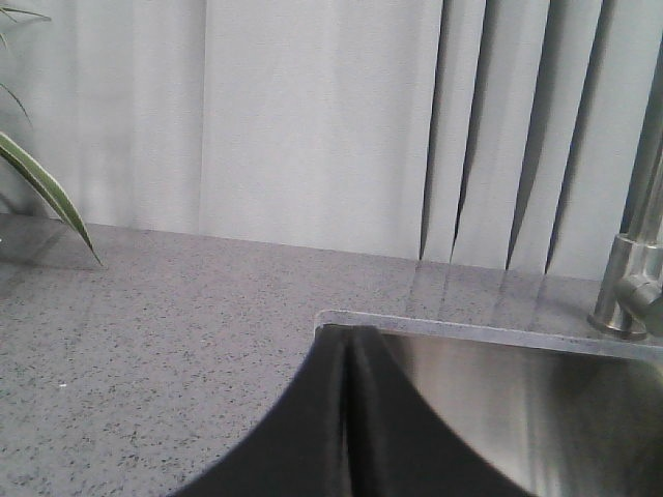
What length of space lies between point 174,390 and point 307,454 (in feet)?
0.961

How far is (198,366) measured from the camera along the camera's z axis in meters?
0.359

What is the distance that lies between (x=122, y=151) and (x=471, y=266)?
17.54 inches

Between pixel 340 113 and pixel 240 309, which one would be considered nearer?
pixel 240 309

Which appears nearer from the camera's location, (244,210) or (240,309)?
(240,309)

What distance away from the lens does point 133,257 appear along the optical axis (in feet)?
1.793

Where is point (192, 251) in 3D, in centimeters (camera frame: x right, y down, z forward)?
(-14.6, 3.1, 58.2)

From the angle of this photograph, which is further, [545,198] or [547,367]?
[545,198]

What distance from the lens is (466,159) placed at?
0.605 m

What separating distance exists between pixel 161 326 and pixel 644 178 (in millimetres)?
440

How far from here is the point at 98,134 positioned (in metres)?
0.611

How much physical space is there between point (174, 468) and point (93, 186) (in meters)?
0.448

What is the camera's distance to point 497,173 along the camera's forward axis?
59.9 cm

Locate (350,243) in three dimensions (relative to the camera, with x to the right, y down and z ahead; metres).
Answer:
(0.039, 0.025, 0.638)

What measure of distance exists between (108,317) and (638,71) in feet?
1.919

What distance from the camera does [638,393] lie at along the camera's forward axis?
47.7cm

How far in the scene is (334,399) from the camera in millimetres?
78

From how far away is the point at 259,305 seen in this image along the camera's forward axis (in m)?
0.463

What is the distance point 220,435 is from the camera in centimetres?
29.5

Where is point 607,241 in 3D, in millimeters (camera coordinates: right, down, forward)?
(344, 22, 615)

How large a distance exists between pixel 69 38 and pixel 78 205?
7.68 inches
